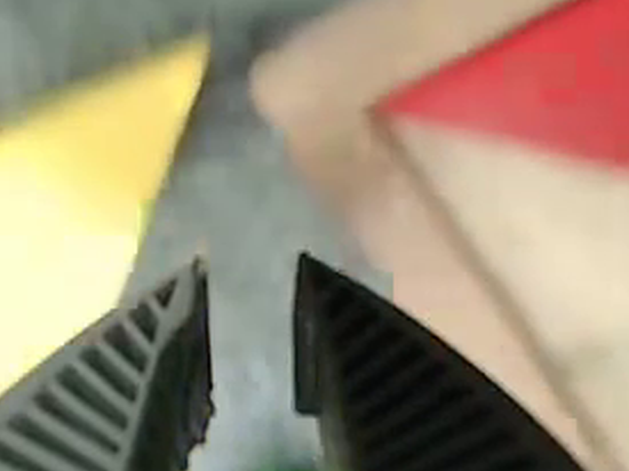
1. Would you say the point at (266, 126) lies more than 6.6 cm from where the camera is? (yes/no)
Yes
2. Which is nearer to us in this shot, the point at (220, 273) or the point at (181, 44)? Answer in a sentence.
Pretty sure it's the point at (181, 44).
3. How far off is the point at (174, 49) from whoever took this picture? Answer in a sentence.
That's 12.8 cm.
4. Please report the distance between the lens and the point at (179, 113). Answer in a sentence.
It's about 13.1 cm away.
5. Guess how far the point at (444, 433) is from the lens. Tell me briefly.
Roughly 8.9 cm.
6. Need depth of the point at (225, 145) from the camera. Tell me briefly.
13.4 cm from the camera.
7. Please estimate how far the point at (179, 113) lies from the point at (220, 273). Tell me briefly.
About 2.8 cm.
